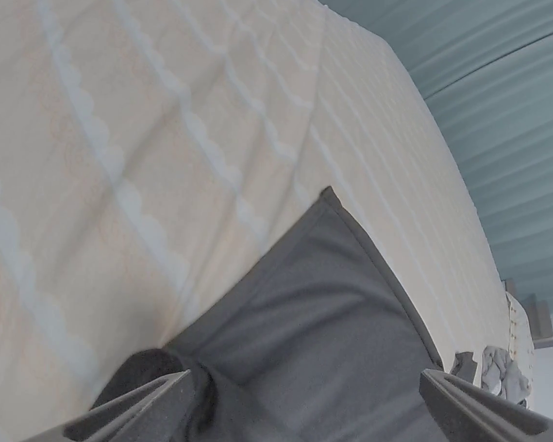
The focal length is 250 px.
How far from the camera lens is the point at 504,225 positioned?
1181 millimetres

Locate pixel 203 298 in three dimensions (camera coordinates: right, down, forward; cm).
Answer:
(-4.9, 4.9, 15.8)

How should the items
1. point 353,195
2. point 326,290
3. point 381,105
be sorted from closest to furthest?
point 326,290
point 353,195
point 381,105

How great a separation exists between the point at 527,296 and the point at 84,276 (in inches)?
88.87

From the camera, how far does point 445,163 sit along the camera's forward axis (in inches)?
32.57

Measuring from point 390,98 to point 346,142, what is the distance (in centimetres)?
39.6

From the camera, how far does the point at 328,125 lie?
0.331 meters

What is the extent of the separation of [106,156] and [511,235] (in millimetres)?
1861

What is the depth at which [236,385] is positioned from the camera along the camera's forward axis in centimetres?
14.1

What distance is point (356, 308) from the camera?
0.231 m

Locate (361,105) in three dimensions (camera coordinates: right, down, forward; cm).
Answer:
(15.3, -22.0, 44.1)

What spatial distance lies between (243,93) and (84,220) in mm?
189

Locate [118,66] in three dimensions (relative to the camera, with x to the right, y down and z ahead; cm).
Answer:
(-12.9, -12.8, 17.5)

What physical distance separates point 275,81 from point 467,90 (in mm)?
1373

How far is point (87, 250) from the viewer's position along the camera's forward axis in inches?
5.03

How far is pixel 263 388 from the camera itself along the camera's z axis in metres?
0.149

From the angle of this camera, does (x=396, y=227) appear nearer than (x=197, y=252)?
No

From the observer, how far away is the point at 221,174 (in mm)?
200

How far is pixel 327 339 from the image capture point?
0.197 meters

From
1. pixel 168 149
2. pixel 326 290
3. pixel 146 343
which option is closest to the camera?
pixel 146 343

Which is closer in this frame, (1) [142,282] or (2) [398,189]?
(1) [142,282]

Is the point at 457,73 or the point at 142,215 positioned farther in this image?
the point at 457,73

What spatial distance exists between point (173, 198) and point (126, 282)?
64 millimetres
